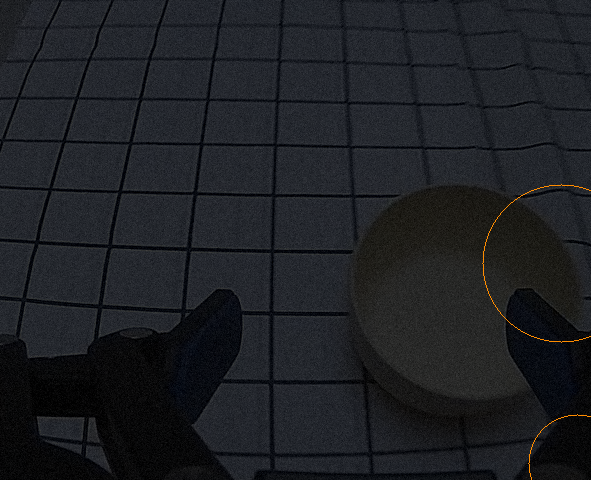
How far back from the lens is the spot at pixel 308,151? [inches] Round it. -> 15 inches
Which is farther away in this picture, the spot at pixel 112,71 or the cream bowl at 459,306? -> The spot at pixel 112,71
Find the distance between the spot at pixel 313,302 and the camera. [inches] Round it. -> 13 inches
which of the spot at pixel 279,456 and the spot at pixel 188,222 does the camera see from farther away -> The spot at pixel 188,222
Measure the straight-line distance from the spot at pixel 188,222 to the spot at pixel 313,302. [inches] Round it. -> 3 inches
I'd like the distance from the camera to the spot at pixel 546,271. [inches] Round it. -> 11 inches
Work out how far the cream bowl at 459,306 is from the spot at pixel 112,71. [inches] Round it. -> 11 inches
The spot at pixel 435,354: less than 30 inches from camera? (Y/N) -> Y
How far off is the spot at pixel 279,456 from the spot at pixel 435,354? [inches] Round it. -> 4 inches
